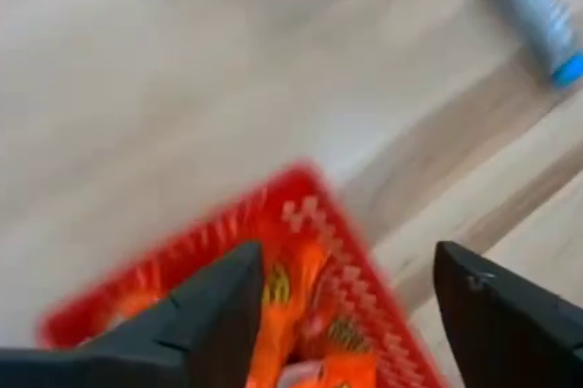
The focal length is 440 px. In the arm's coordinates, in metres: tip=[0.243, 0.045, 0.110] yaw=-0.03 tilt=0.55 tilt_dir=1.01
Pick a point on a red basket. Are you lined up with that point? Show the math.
Red basket: at (293, 199)
Going straight down, the gripper lands at: (283, 254)
Offset right in the image ≈ 0.003 m
Offset up in the image ≈ 0.022 m
Image right, in the arm's axes = (cos(yaw), sin(yaw)) = (cos(-0.03), sin(-0.03)) = (1.000, -0.030)
Image up, in the arm's axes = (-sin(yaw), cos(yaw)) = (0.030, 1.000)
Move = offset right · image right + offset up · image up = 0.003 · (1.000, -0.030) + 0.022 · (0.030, 1.000) = (0.004, 0.022) m
Goal = tip + move = (0.243, 0.045) + (0.004, 0.022) = (0.247, 0.067) m
Length of the move = √(0.004² + 0.022²) = 0.022 m
Lined up (within 0.02 m)? 0.022 ≥ 0.02, so no
